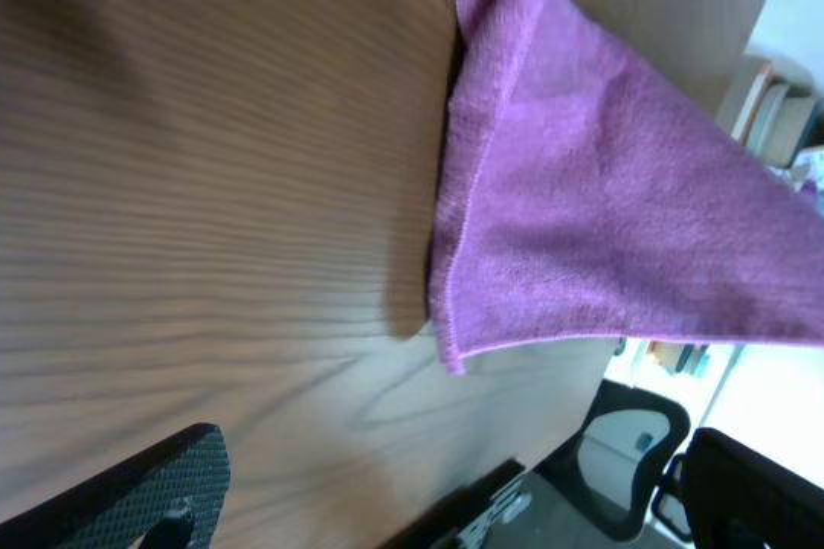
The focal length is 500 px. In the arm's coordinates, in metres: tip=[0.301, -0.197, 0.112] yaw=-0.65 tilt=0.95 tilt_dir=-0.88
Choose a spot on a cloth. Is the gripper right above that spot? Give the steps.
Cloth: pixel (623, 229)
Spot straight below the gripper: (125, 238)
Offset right in the image ≈ 0.239 m
Offset up in the image ≈ -0.082 m
Image right, in the arm's axes = (cos(yaw), sin(yaw)) = (cos(-0.65), sin(-0.65)) = (0.796, -0.605)
Image up, in the arm's axes = (-sin(yaw), cos(yaw)) = (0.605, 0.796)
Move = offset right · image right + offset up · image up = 0.239 · (0.796, -0.605) + (-0.082) · (0.605, 0.796) = (0.141, -0.210) m
Target = tip + move = (0.301, -0.197) + (0.141, -0.210) = (0.442, -0.407) m
Length of the move = √(0.141² + (-0.210)²) = 0.253 m
Lined up (within 0.02 m)? 0.253 ≥ 0.02, so no
